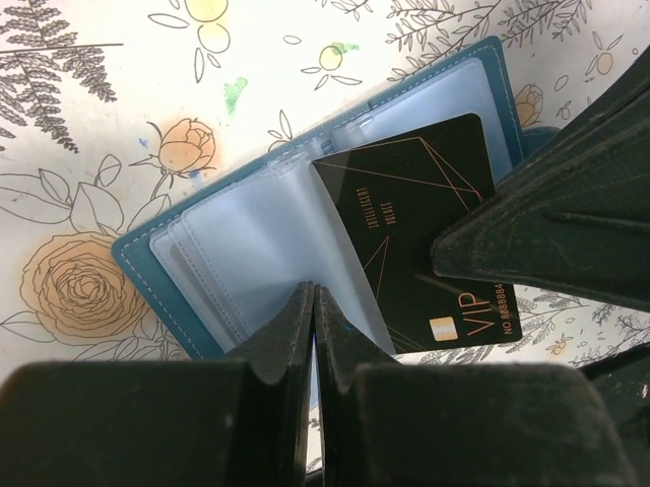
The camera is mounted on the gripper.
<question>Estimate the distance that separates the spot at (299, 311) and the spot at (143, 147).
A: 0.022 metres
B: 0.040 metres
C: 0.012 metres
D: 0.072 metres</question>
<answer>D</answer>
<question>Estimate the distance that separates the spot at (78, 280) and the spot at (189, 217).
A: 0.043 metres
B: 0.091 metres</question>
<answer>A</answer>
<question>Estimate the distance that separates the spot at (301, 198) and the spot at (429, 41).
A: 0.077 metres
B: 0.041 metres
C: 0.146 metres</question>
<answer>A</answer>
